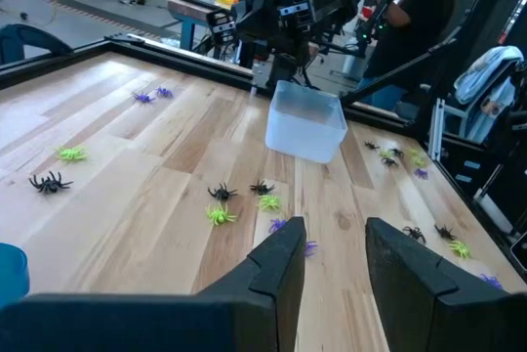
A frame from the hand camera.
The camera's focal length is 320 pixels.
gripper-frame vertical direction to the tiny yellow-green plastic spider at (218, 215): down
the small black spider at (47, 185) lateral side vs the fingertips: left
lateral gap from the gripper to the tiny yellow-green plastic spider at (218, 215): left: 11 centimeters
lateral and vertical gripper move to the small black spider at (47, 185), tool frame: left: 27 centimeters / down: 6 centimeters
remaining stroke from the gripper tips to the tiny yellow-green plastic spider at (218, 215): 21 centimeters
